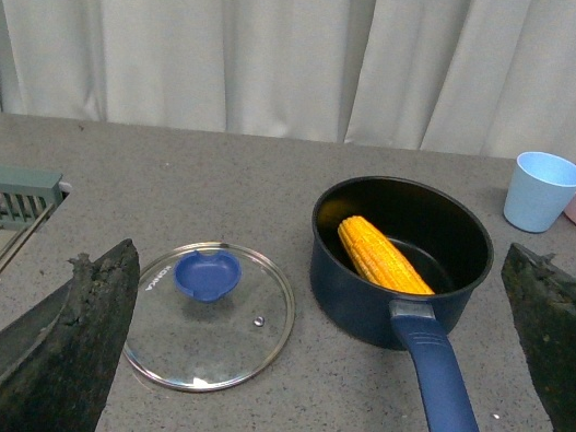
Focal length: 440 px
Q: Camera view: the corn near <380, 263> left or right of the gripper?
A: right
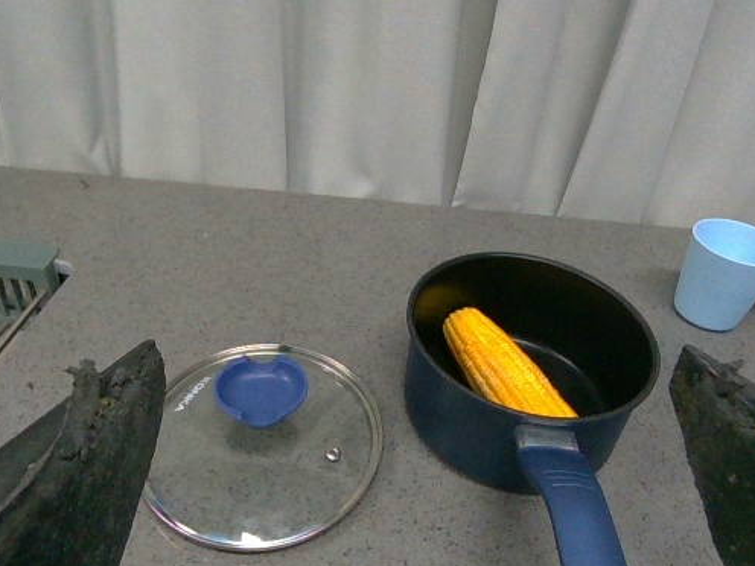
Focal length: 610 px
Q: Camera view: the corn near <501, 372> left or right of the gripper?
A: right
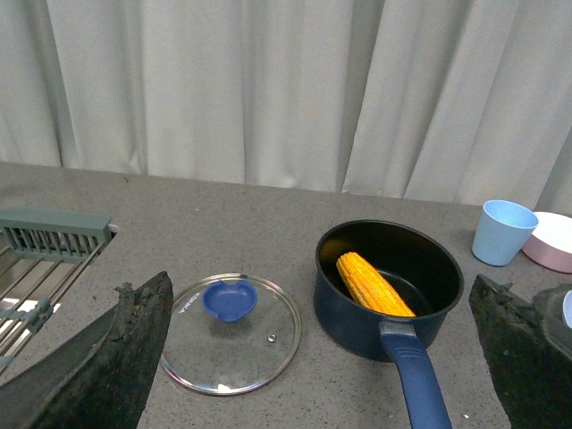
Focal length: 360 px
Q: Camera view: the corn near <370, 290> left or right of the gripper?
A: right
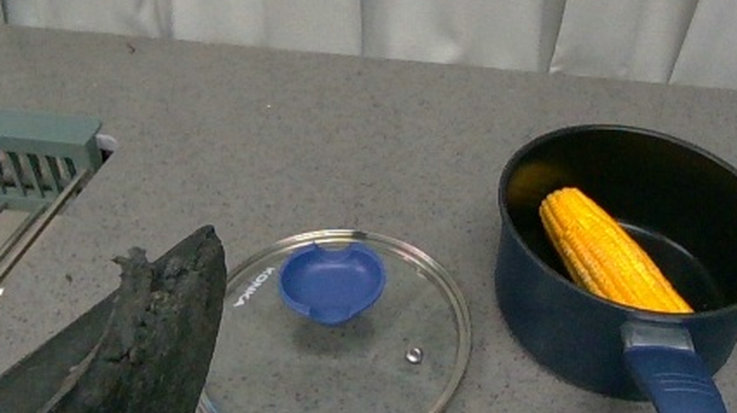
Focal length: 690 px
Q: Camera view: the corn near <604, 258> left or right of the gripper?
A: right
